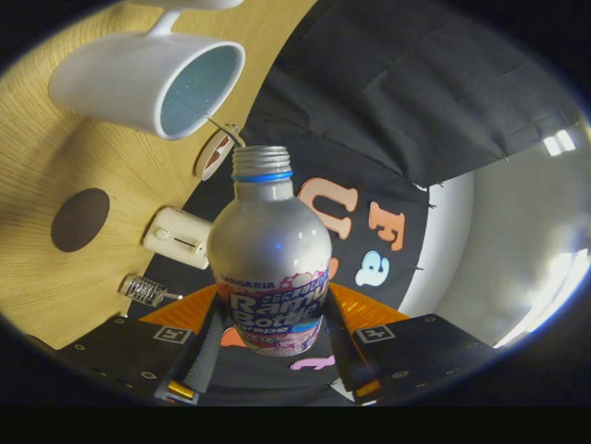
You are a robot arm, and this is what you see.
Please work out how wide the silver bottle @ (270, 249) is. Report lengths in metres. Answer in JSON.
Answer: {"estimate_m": 0.059}
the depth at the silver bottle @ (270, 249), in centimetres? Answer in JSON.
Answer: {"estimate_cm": 9.2}
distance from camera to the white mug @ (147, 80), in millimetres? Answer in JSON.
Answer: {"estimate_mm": 66}
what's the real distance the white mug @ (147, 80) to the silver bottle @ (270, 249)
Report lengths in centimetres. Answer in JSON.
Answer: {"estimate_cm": 9.4}
